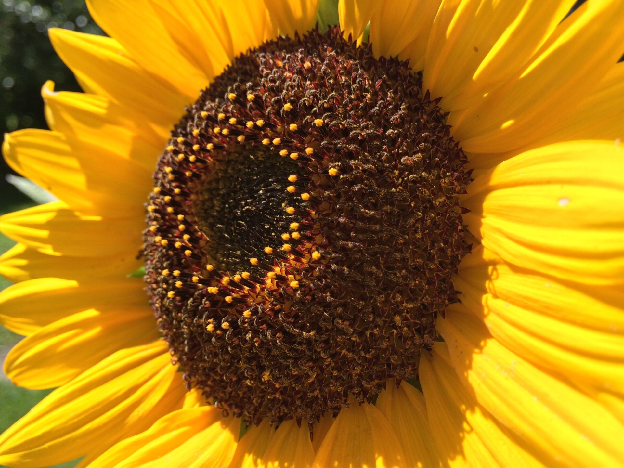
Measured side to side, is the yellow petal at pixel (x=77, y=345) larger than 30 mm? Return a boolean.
false
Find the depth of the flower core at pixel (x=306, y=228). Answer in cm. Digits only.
23.8
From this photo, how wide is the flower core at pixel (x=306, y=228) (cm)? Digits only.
11.8
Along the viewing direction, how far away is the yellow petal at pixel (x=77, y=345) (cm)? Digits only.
28.4
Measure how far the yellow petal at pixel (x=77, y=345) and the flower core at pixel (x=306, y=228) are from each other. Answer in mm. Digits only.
103
